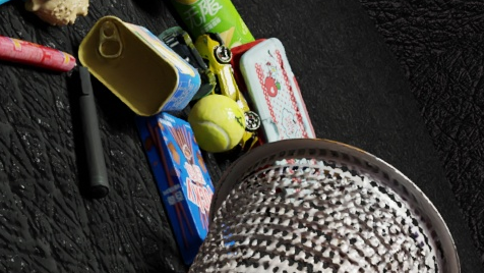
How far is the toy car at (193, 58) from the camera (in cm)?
108.4
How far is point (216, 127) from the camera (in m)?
1.01
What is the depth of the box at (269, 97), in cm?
114.8
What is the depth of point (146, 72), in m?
0.87
